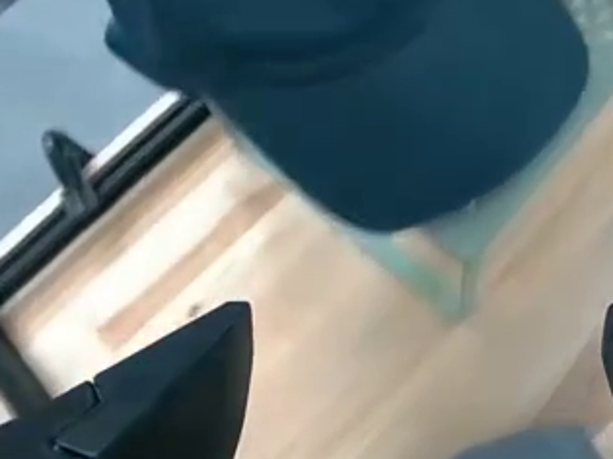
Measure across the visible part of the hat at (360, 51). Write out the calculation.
Actual size ≈ 20.8 cm
Edge pixels: (115, 51), (584, 51)
Apparent size = 584 - 115 = 469 px
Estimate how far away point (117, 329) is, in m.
0.46
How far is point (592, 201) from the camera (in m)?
0.44
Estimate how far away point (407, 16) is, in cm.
25.5
